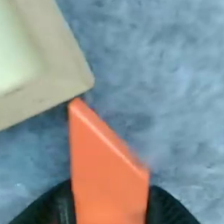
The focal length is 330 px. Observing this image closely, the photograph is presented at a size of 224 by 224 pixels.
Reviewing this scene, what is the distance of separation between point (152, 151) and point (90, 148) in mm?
23

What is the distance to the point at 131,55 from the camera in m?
0.10

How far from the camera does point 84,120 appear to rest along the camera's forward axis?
0.326 ft

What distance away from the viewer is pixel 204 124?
4.19 inches

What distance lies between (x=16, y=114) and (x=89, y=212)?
4.1 cm

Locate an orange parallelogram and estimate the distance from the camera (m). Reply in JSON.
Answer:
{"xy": [101, 154], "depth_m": 0.101}

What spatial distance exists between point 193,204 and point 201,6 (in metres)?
0.07

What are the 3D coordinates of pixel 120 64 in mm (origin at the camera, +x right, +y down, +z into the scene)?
(3, -14, 101)

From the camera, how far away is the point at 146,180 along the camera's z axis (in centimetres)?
10.4

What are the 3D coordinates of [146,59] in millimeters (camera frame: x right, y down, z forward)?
(10, -16, 100)

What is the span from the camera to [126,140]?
109 millimetres

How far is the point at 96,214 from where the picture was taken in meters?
0.11

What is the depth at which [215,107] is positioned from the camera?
10.4 cm

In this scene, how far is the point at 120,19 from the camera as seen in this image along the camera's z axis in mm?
96

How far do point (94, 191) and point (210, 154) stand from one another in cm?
4.1
